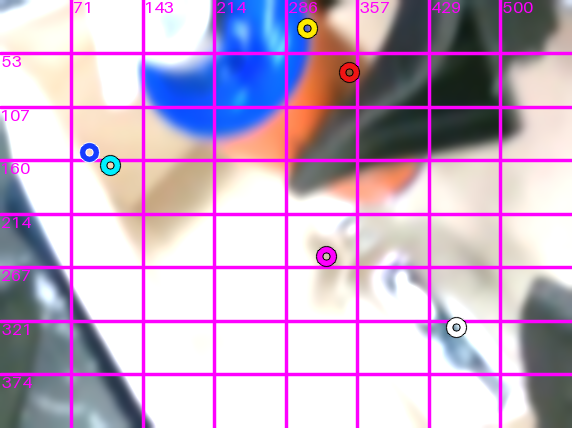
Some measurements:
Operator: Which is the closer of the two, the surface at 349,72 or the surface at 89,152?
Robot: surface at 349,72
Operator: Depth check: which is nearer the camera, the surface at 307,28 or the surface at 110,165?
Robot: surface at 307,28
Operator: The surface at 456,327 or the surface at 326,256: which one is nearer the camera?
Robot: surface at 456,327
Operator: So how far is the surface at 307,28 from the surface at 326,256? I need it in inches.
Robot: 11.3
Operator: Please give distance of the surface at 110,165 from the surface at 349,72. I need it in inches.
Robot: 8.6
